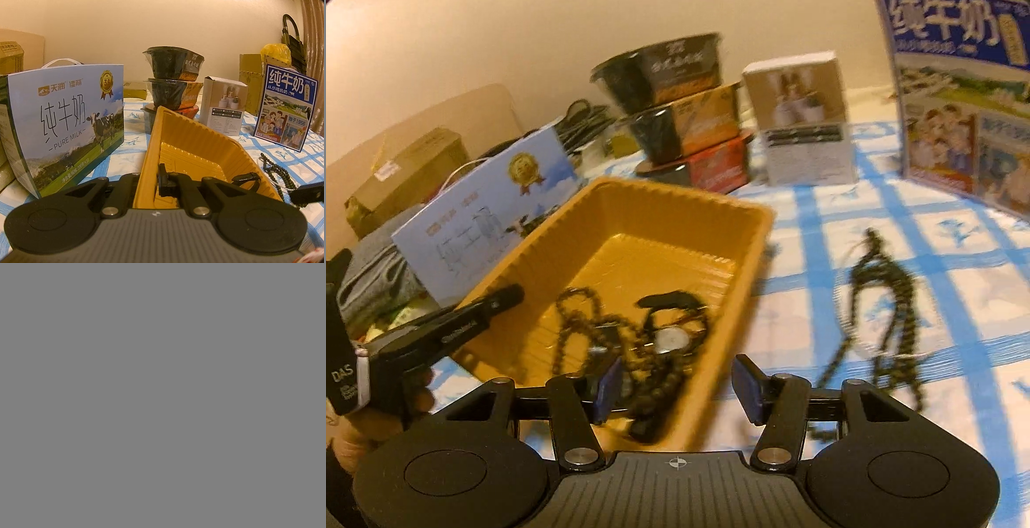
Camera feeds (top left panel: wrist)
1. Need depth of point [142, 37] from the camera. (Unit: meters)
1.036m
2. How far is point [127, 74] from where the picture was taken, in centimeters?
113.7cm
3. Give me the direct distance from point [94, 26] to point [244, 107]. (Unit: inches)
46.8in
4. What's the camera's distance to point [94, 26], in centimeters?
92.5cm
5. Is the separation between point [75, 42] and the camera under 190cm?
Yes
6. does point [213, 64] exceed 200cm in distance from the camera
No
